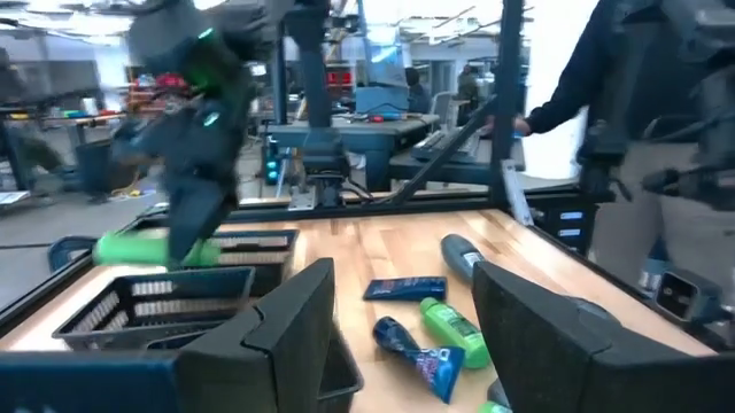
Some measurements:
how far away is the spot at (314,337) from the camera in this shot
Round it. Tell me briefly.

The spot at (314,337) lies at roughly 8 centimetres from the camera.

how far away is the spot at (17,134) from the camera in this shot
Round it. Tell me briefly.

The spot at (17,134) lies at roughly 313 centimetres from the camera.

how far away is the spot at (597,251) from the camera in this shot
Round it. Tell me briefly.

The spot at (597,251) lies at roughly 95 centimetres from the camera.

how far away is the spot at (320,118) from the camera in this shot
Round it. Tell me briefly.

The spot at (320,118) lies at roughly 70 centimetres from the camera.

